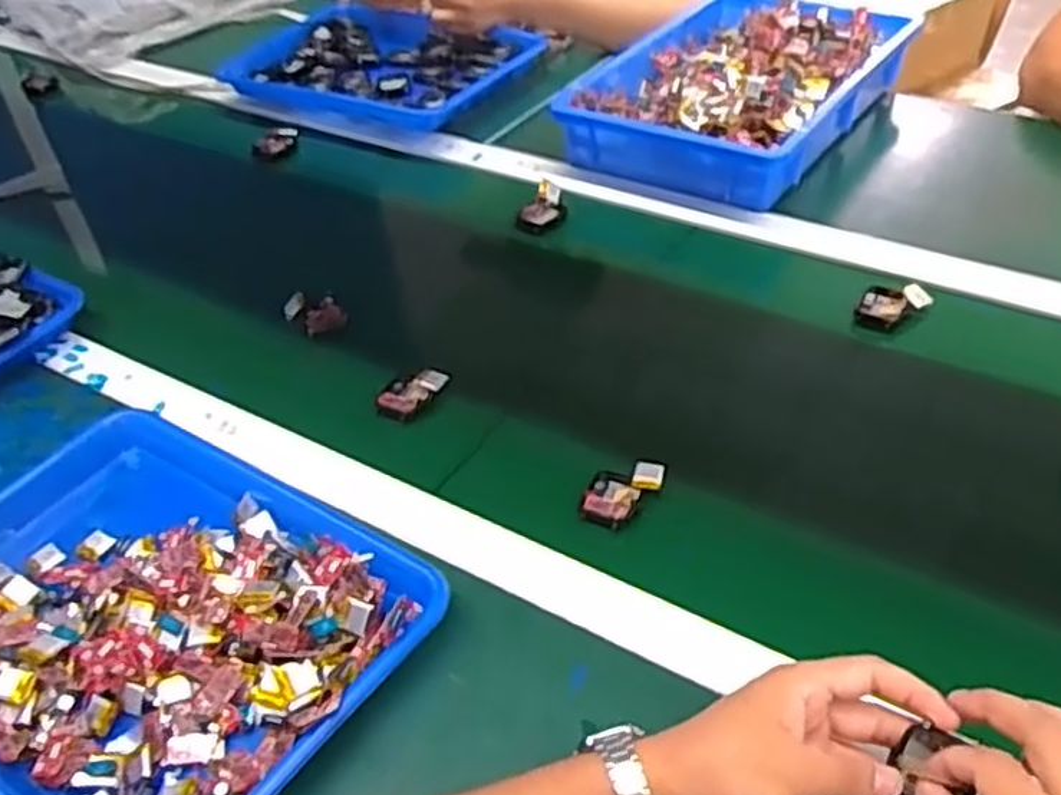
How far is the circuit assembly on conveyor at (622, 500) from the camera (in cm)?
64.0
